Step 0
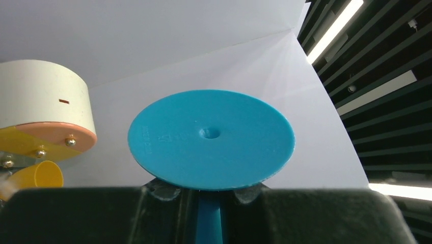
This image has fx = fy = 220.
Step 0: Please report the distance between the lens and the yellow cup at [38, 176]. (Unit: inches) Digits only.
18.7

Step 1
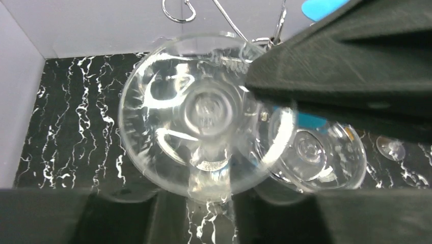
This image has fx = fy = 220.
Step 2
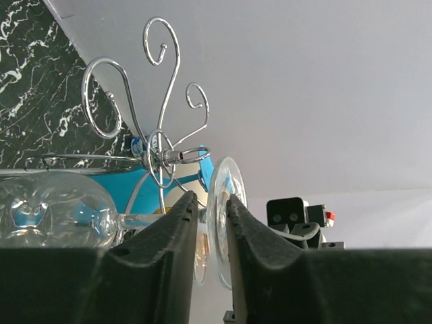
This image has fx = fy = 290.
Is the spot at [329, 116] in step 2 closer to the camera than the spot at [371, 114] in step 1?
No.

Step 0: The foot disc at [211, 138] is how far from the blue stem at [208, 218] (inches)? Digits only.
1.3

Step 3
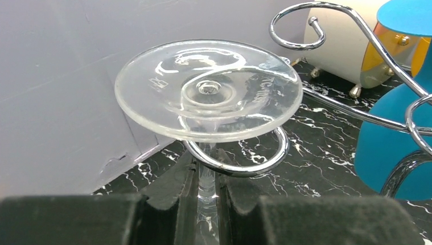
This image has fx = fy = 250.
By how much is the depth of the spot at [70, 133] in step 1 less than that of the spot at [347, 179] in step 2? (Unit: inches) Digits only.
17.8

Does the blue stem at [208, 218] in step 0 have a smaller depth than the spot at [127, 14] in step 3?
Yes.

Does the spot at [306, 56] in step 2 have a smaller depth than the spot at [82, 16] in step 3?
No.

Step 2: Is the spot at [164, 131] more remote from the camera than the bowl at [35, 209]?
Yes.

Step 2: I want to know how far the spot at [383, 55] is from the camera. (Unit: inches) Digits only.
25.0

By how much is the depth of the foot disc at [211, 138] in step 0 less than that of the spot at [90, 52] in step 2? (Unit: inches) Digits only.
22.9

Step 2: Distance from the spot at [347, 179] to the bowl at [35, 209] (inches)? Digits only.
37.7

